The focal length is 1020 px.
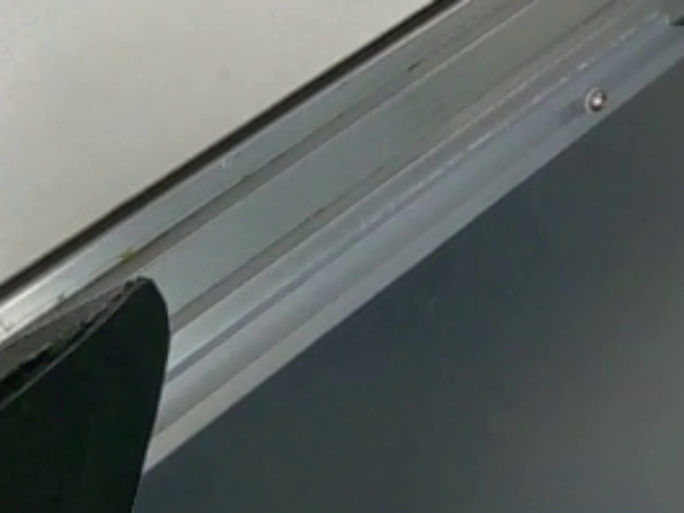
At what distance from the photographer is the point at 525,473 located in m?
0.51

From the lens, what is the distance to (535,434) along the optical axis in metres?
0.50

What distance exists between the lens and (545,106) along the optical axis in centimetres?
42.7

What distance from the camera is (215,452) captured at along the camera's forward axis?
0.40m

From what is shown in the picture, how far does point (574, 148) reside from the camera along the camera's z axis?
445 mm

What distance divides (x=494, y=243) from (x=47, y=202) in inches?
7.60

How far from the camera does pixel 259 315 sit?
1.267 ft

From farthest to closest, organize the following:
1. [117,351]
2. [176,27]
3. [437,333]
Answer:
1. [437,333]
2. [176,27]
3. [117,351]

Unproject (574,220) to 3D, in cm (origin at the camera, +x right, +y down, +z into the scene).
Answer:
(10.8, -1.7, 46.2)

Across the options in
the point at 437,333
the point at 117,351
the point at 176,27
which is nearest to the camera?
the point at 117,351

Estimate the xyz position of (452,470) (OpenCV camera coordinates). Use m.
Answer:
(0.052, 0.099, 0.476)

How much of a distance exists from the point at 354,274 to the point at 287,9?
0.11 metres

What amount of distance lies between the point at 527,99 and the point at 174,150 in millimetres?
157

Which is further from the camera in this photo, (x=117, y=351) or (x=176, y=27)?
(x=176, y=27)

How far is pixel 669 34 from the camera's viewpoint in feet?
1.49

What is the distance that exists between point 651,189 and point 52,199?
28.8 cm

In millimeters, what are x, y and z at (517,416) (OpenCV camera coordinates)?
(85, 77, 489)

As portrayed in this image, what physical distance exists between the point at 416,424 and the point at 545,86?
0.16 meters

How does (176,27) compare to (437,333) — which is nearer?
(176,27)

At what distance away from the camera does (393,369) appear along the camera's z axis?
43.2 cm

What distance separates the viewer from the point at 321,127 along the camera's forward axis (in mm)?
370

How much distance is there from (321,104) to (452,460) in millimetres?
193
